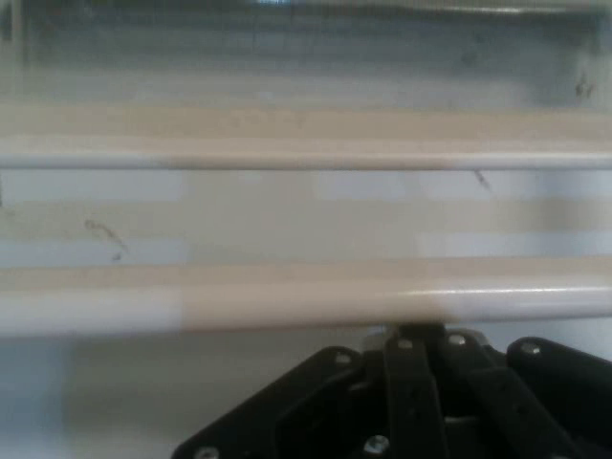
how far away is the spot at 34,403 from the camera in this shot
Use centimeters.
26.9
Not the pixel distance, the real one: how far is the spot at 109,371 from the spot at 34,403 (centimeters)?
3.6
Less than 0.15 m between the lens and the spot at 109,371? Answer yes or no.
no
